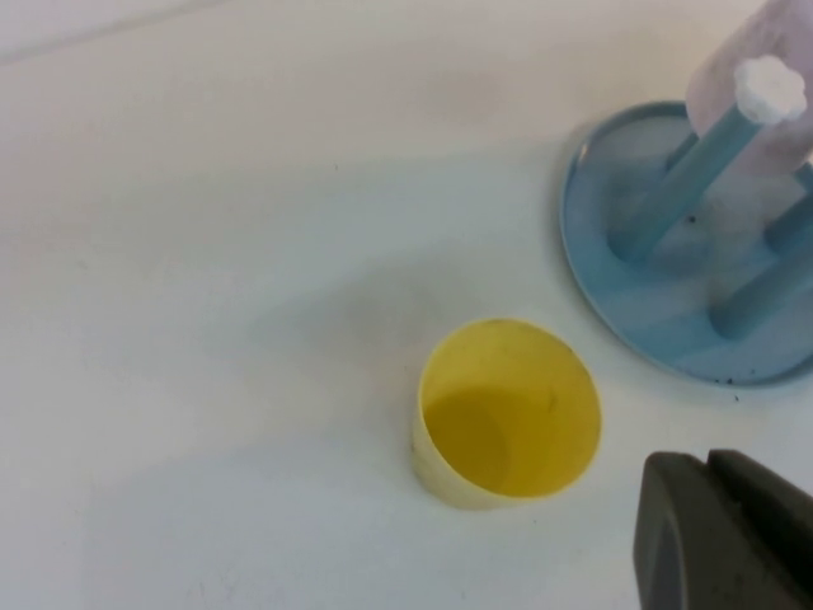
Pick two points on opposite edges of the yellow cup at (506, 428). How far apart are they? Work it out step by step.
Physical span ≈ 8.0 cm
Edges: (506, 319), (506, 505)
Span in the image = 505 - 319 = 186 px
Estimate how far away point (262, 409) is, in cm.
40.0
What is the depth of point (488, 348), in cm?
35.3
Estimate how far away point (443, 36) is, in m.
0.525
